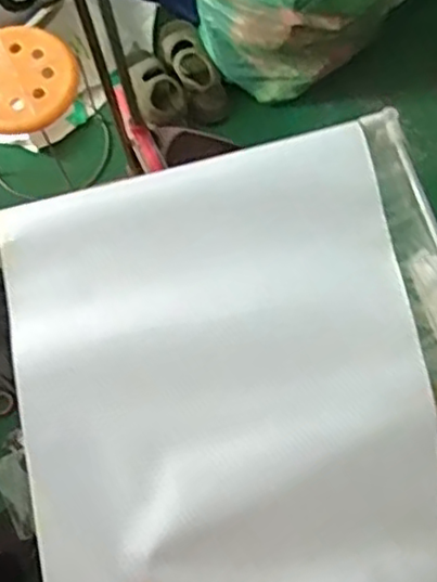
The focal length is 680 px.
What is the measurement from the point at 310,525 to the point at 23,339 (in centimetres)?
23.9

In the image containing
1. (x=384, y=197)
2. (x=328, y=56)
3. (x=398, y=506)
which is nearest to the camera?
(x=398, y=506)

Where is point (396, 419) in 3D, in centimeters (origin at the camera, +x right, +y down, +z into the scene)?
(12.5, 9.2, 46.8)

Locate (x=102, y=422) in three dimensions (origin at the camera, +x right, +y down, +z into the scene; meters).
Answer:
(-0.080, 0.092, 0.462)

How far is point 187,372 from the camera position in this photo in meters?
0.48

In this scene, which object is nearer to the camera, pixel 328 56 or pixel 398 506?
pixel 398 506

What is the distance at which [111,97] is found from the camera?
4.159 feet

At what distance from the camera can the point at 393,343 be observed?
478 millimetres

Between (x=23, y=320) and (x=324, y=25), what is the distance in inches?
45.55

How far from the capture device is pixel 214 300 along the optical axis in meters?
0.49

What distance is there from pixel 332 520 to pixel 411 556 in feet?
0.21

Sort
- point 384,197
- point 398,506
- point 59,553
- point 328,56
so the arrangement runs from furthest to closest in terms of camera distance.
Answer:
point 328,56 → point 384,197 → point 398,506 → point 59,553

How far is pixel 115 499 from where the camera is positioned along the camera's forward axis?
0.45m

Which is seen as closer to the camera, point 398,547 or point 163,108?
point 398,547

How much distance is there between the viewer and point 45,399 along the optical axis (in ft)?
1.51

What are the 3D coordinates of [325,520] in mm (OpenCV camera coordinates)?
(75, 162, 460)

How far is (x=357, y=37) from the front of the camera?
1577mm

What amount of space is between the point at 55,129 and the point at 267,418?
1.34m

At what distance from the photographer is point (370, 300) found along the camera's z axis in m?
0.49

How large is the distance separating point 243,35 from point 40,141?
1.674 ft

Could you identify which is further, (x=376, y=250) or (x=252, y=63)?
(x=252, y=63)

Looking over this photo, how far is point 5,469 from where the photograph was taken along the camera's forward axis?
1.459ft

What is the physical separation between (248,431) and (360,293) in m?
0.13
